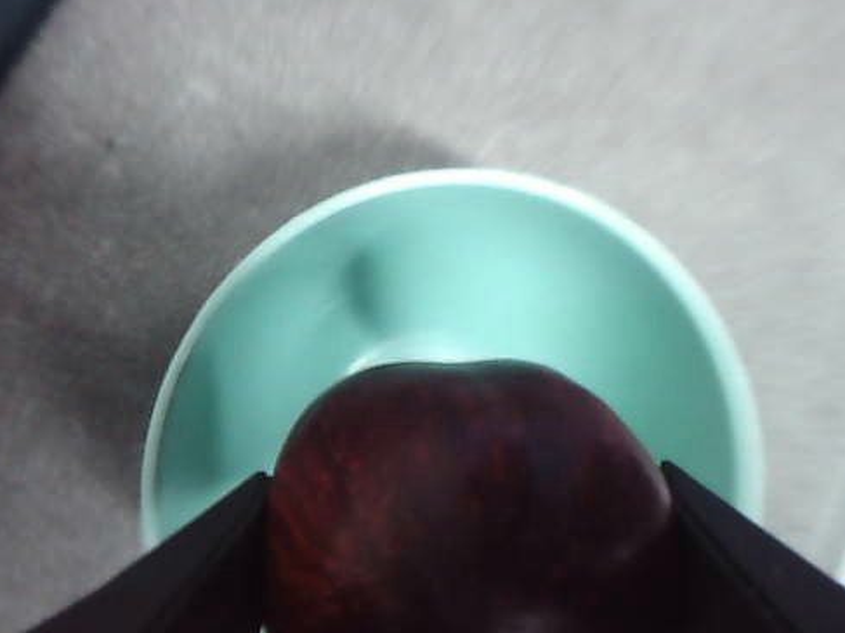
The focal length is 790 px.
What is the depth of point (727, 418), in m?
0.17
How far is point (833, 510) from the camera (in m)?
0.24
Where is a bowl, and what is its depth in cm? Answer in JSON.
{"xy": [431, 264], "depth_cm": 18.5}
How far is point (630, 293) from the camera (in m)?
0.17
